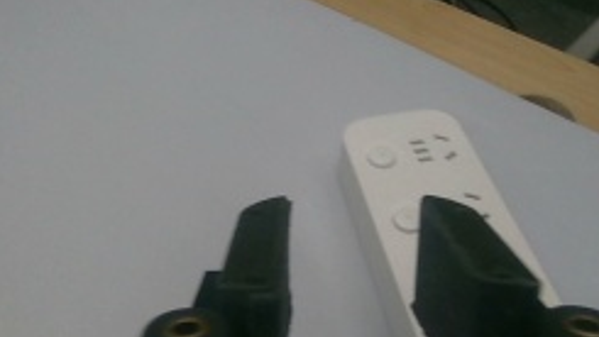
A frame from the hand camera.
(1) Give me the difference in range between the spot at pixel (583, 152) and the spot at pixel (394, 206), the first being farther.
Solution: 6.7 centimetres
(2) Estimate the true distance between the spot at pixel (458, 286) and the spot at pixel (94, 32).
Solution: 39.5 centimetres
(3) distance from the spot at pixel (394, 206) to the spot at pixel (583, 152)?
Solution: 14.5 centimetres
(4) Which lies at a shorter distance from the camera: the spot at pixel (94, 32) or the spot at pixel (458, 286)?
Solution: the spot at pixel (458, 286)
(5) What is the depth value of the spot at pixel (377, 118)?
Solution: 29.7 centimetres
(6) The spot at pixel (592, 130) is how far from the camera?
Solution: 33.6 centimetres
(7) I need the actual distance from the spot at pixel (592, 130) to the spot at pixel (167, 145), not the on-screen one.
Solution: 26.6 centimetres
